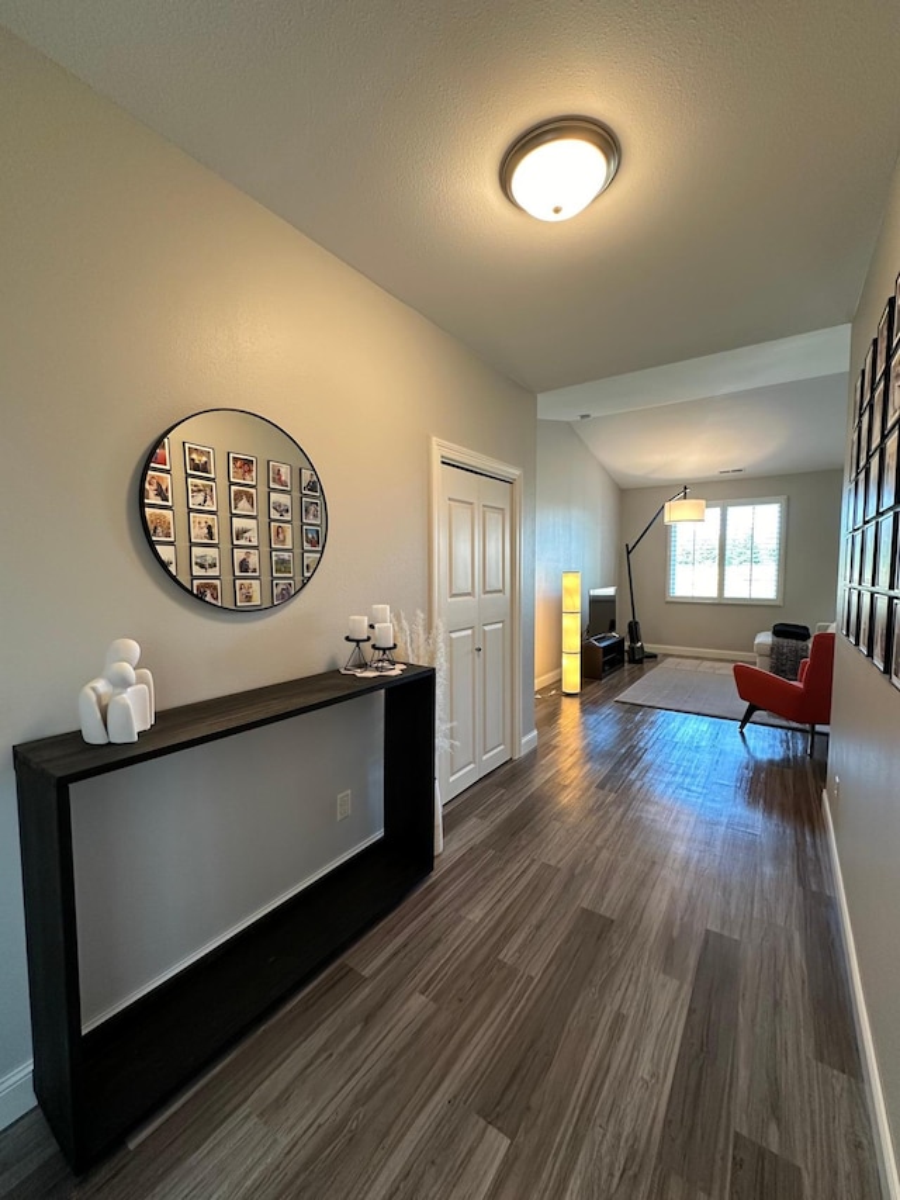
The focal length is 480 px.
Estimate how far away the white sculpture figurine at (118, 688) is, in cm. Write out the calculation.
Endpoints: (117, 639), (117, 744)
Actual span: about 27.6 cm
Apparent span = 744 - 639 = 105 px
Distance from the camera = focal length * actual span / apparent span = 480 * 27.6 / 105 = 126.2 cm
